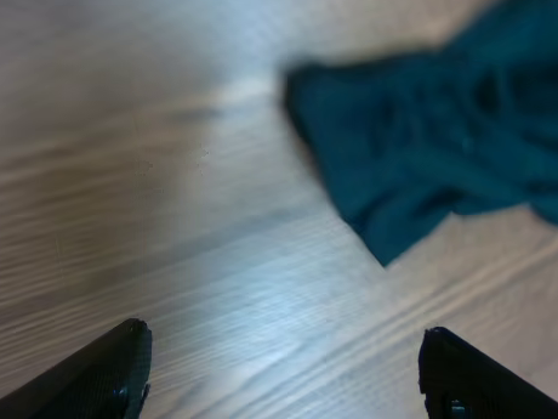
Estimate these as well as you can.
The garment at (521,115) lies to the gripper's right.
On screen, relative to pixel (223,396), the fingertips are higher.
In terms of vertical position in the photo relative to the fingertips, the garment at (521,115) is further up.
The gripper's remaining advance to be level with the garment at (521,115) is 0.166 meters.
